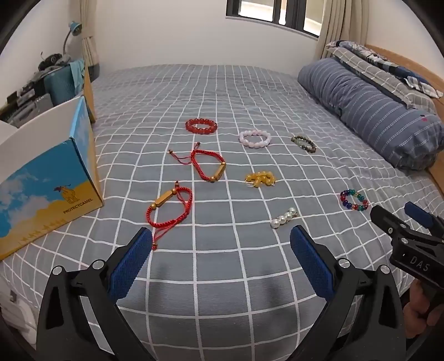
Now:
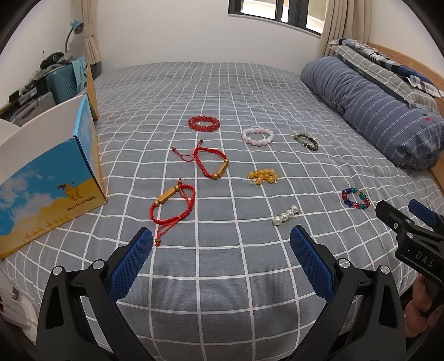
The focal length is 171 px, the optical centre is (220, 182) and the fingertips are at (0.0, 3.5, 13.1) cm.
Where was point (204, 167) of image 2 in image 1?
[201, 169]
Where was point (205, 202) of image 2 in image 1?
[202, 205]
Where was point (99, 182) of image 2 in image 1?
[95, 185]
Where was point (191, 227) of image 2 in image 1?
[188, 230]
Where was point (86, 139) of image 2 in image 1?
[82, 141]
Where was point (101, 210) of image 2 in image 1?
[97, 213]
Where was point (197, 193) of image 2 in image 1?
[195, 196]
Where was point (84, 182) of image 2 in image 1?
[80, 185]
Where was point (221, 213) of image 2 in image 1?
[218, 216]
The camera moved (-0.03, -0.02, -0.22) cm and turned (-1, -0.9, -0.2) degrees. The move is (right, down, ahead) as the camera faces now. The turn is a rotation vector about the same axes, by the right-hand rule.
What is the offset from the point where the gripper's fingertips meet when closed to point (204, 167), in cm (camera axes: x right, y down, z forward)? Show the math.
In image 1: (201, 169)
Lens distortion: small
Corrected for the turn = (201, 169) rotated by (1, 0.9, 0.2) degrees = (204, 166)
Disparity in y = 166 - 167 = -1 px, too small to triangulate
Depth by eye ≈ 26.8 cm
Right of the camera = (x - centre x) × depth / focal length = (204 - 220) × 26.8 / 171 = -2.5 cm
Down from the camera = (y - centre y) × depth / focal length = (167 - 182) × 26.8 / 171 = -2.4 cm
From the fingertips = (right, down, depth) - fingertips = (-2.5, -2.4, 26.8) - (0.0, 3.5, 13.1) = (-2.5, -5.9, 13.7) cm
Between the fingers? no
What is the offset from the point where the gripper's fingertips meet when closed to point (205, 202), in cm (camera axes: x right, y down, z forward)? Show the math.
In image 1: (202, 205)
Lens distortion: small
Corrected for the turn = (202, 205) rotated by (1, 0.9, 0.2) degrees = (205, 202)
Disparity in x = 205 - 205 = 0 px, too small to triangulate
Depth by eye ≈ 22.7 cm
Right of the camera = (x - centre x) × depth / focal length = (205 - 220) × 22.7 / 171 = -2.0 cm
Down from the camera = (y - centre y) × depth / focal length = (202 - 182) × 22.7 / 171 = 2.7 cm
From the fingertips = (right, down, depth) - fingertips = (-2.0, 2.7, 22.7) - (0.0, 3.5, 13.1) = (-2.0, -0.8, 9.6) cm
Between the fingers? no
